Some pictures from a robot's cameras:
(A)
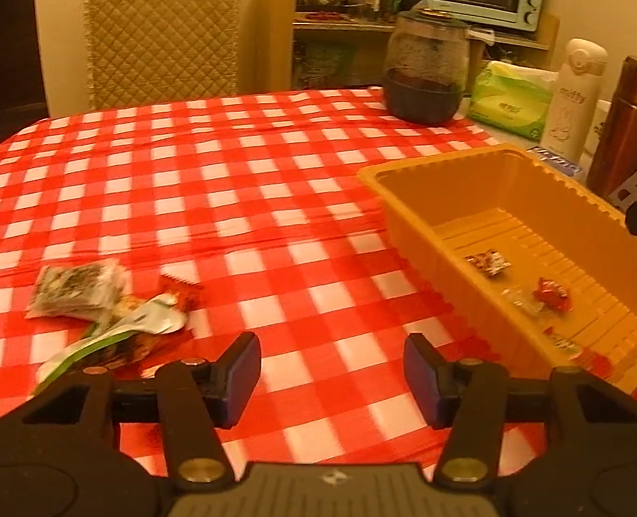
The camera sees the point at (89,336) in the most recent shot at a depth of 0.280 metres.
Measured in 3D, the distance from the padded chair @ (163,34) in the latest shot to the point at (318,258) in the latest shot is 0.984 metres.
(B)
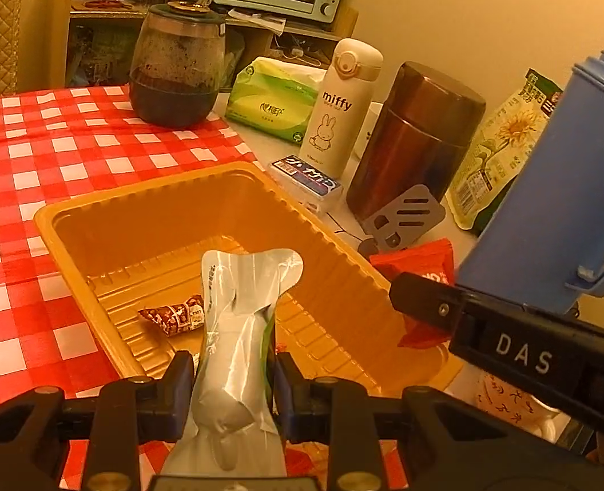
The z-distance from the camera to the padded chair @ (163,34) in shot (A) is 1.042 metres.
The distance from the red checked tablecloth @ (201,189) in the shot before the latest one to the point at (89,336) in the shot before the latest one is 0.219 metres.
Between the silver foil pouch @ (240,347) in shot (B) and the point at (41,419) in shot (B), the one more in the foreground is the point at (41,419) in shot (B).
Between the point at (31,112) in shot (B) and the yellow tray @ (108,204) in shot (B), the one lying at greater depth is the point at (31,112) in shot (B).
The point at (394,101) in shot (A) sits 0.628 metres from the camera.
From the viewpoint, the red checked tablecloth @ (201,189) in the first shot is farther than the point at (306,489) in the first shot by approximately 0.395 metres.
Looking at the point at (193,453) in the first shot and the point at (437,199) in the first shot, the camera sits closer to the point at (193,453) in the first shot.
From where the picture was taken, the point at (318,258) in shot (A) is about 0.381 metres away.
